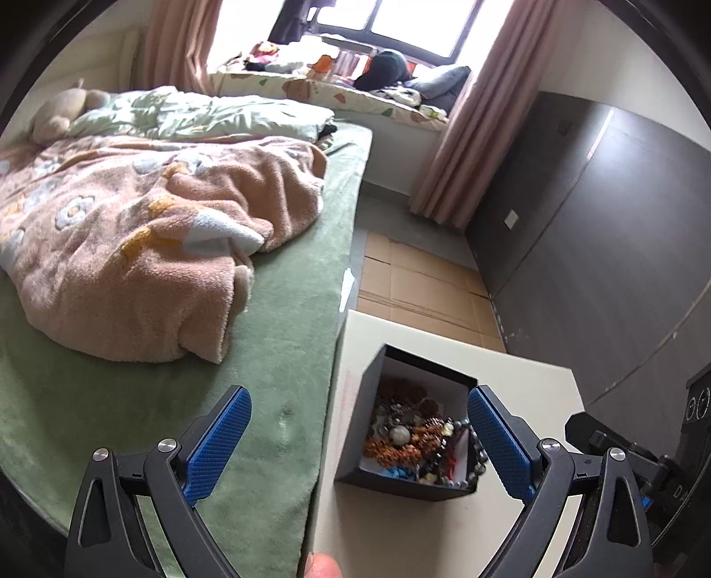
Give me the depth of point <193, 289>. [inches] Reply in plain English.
It's 7.6 inches away.
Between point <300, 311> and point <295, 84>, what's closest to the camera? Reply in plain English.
Should be point <300, 311>.
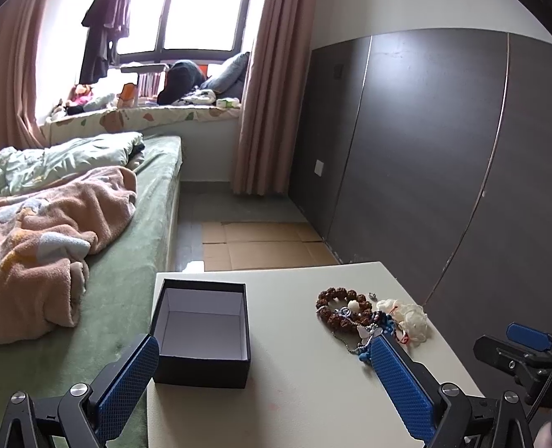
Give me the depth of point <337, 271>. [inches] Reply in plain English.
It's 17.9 inches away.
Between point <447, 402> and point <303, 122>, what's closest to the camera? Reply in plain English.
Should be point <447, 402>.
